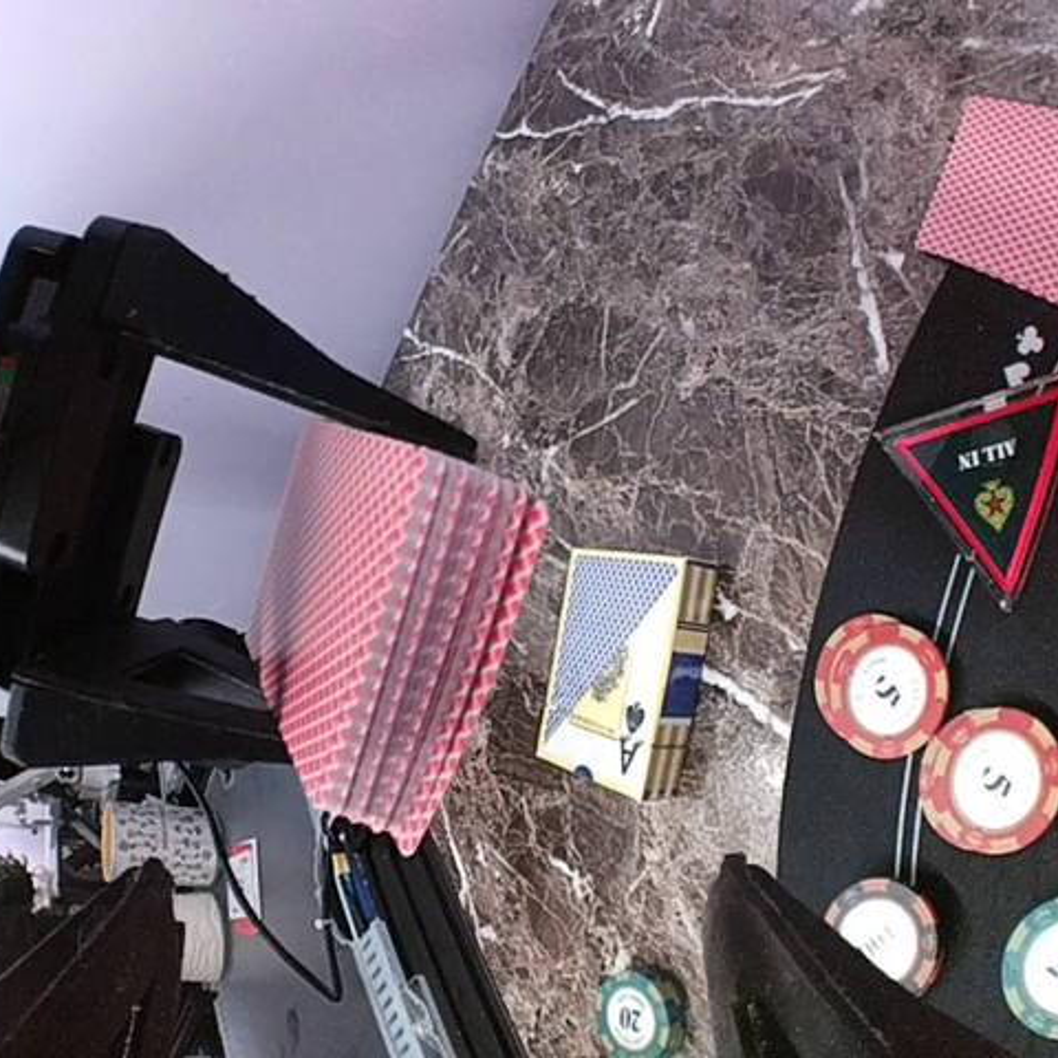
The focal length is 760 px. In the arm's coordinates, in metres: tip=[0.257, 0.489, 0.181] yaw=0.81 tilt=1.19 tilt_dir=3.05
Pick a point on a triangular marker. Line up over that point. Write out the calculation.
Triangular marker: at (981, 461)
Spot straight below the gripper: (926, 821)
Error right in the picture ≈ 0.038 m
Error up in the picture ≈ 0.097 m
Picture right, in the arm's axes = (cos(yaw), sin(yaw)) = (cos(0.81), sin(0.81)) = (0.689, 0.724)
Picture up, in the arm's axes = (-sin(yaw), cos(yaw)) = (-0.724, 0.689)
Move = error right × picture right + error up × picture up = 0.038 × (0.689, 0.724) + 0.097 × (-0.724, 0.689) = (-0.044, 0.094) m
New position = tip + move = (0.257, 0.489) + (-0.044, 0.094) = (0.213, 0.583) m
Length of the move = √((-0.044)² + 0.094²) = 0.104 m
Lined up already (within 0.02 m)? 0.104 ≥ 0.02, so no
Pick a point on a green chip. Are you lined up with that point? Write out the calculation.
Green chip: at (644, 1003)
Spot straight below the gripper: (926, 821)
Error right in the picture ≈ -0.112 m
Error up in the picture ≈ -0.064 m
Picture right, in the arm's axes = (cos(yaw), sin(yaw)) = (cos(0.81), sin(0.81)) = (0.689, 0.724)
Picture up, in the arm's axes = (-sin(yaw), cos(yaw)) = (-0.724, 0.689)
Move = error right × picture right + error up × picture up = -0.112 × (0.689, 0.724) + (-0.064) × (-0.724, 0.689) = (-0.031, -0.125) m
New position = tip + move = (0.257, 0.489) + (-0.031, -0.125) = (0.226, 0.364) m
Length of the move = √((-0.031)² + (-0.125)²) = 0.129 m
Lined up (within 0.02 m)? 0.129 ≥ 0.02, so no
